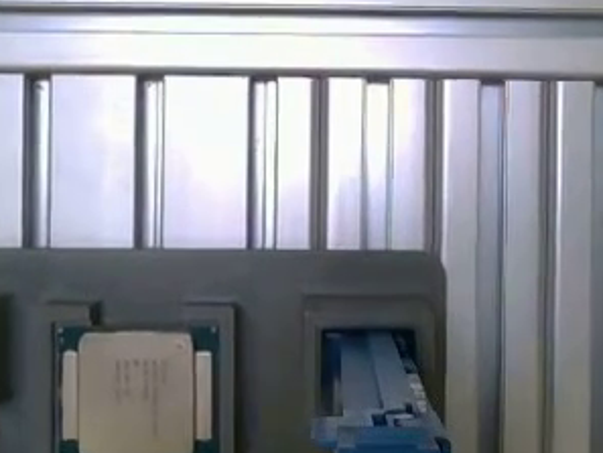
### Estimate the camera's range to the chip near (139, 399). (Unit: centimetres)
~26.0 cm.

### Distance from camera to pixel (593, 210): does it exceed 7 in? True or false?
True.

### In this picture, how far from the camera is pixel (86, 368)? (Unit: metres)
~0.260 m.

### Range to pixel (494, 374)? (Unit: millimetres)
~278 mm.

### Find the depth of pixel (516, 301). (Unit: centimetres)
~27.7 cm.

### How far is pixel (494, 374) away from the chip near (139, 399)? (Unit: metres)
~0.120 m.

